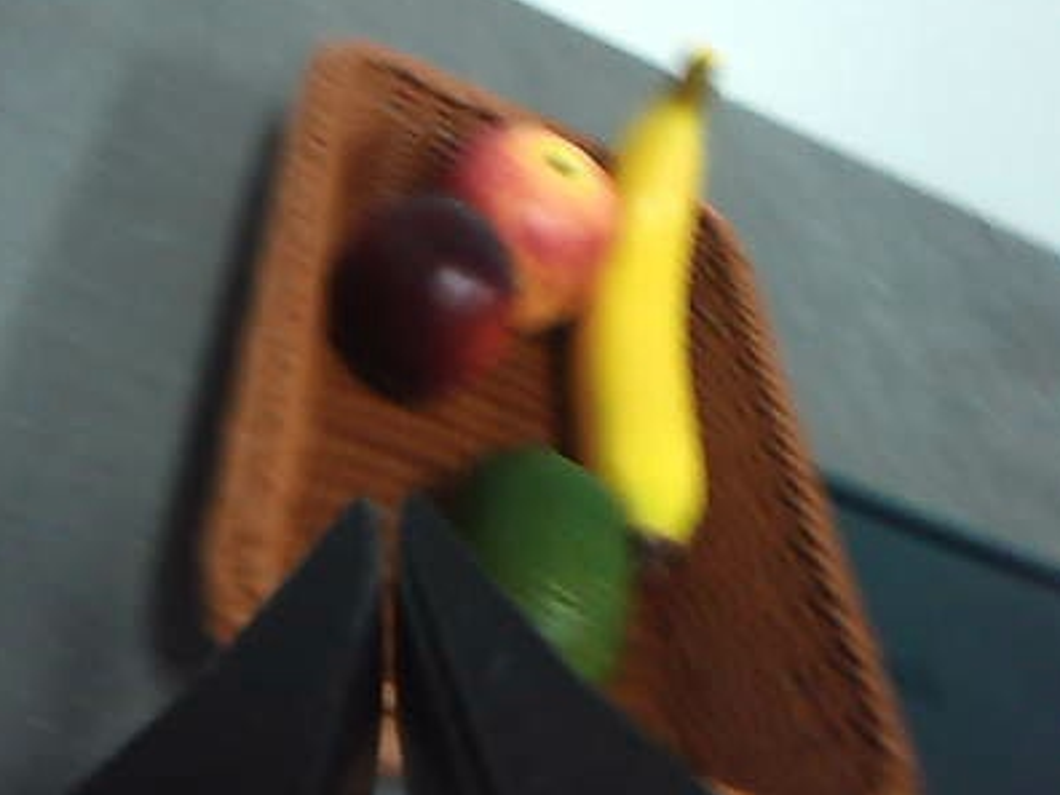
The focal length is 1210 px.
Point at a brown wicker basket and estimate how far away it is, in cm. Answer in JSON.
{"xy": [772, 667], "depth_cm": 35.3}
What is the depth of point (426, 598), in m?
0.10
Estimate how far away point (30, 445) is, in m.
0.34
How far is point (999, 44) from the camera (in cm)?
76.9
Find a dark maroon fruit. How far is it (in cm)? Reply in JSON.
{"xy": [418, 293], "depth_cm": 37.5}
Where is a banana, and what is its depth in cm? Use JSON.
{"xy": [649, 317], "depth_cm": 43.3}
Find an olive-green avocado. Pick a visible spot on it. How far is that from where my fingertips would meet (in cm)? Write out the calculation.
Where the fingertips would meet: at (399, 534), depth ≈ 12.3 cm
Olive-green avocado: at (552, 550), depth ≈ 31.5 cm
Ahead = object depth - fingertip depth = 31.5 - 12.3 = 19.2 cm
Right of the fingertips ≈ 4.1 cm
Down from the fingertips ≈ 5.0 cm
Straight-line distance = √(ahead² + right² + down²) = √(19.2² + 4.1² + 5.0²) = 20.3 cm
